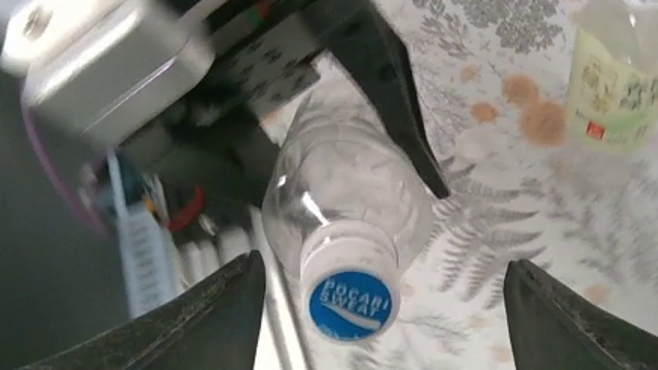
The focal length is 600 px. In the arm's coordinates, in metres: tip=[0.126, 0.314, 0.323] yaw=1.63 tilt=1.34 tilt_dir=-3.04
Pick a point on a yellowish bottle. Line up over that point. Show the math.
Yellowish bottle: at (634, 37)
Where the gripper would land: (401, 302)
Error right in the picture ≈ 0.113 m
Error up in the picture ≈ 0.174 m
Picture right, in the arm's axes = (cos(yaw), sin(yaw)) = (cos(1.63), sin(1.63)) = (-0.059, 0.998)
Picture up, in the arm's axes = (-sin(yaw), cos(yaw)) = (-0.998, -0.059)
Move = error right · picture right + error up · picture up = 0.113 · (-0.059, 0.998) + 0.174 · (-0.998, -0.059) = (-0.180, 0.103) m
Goal = tip + move = (0.126, 0.314) + (-0.180, 0.103) = (-0.054, 0.417) m
Length of the move = √((-0.180)² + 0.103²) = 0.207 m
Lined up before moving (within 0.02 m)? 0.207 ≥ 0.02, so no
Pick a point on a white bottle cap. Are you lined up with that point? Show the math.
White bottle cap: at (349, 257)
Where the gripper would land: (401, 302)
Error right in the picture ≈ -0.013 m
Error up in the picture ≈ 0.011 m
Picture right, in the arm's axes = (cos(yaw), sin(yaw)) = (cos(1.63), sin(1.63)) = (-0.059, 0.998)
Picture up, in the arm's axes = (-sin(yaw), cos(yaw)) = (-0.998, -0.059)
Move = error right · picture right + error up · picture up = -0.013 · (-0.059, 0.998) + 0.011 · (-0.998, -0.059) = (-0.010, -0.014) m
Goal = tip + move = (0.126, 0.314) + (-0.010, -0.014) = (0.116, 0.300) m
Length of the move = √((-0.010)² + (-0.014)²) = 0.017 m
Lined up (within 0.02 m)? 0.017 < 0.02, so yes
